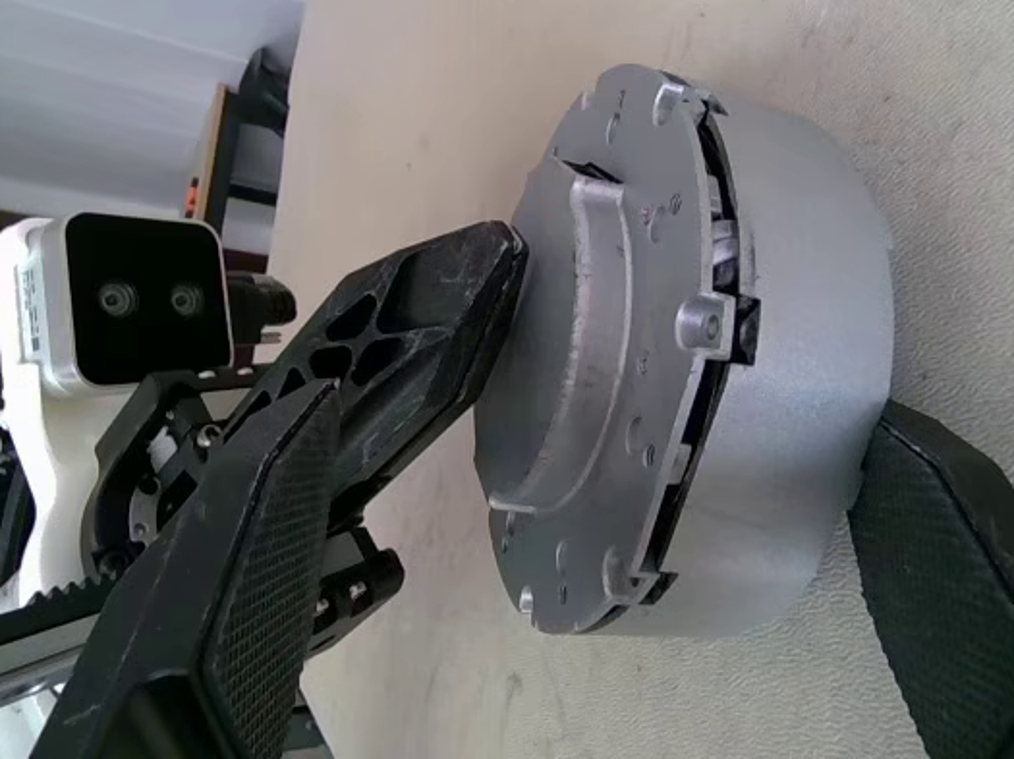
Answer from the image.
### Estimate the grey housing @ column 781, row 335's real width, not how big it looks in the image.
5.4 centimetres

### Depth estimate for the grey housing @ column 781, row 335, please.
8.5 centimetres

